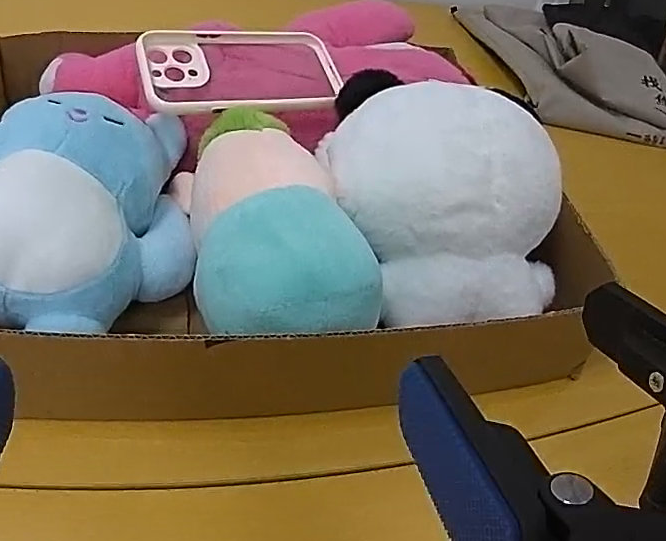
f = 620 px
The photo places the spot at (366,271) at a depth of 315 mm.
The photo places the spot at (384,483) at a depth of 336 mm.
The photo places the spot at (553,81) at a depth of 742 mm.
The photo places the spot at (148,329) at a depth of 367 mm.
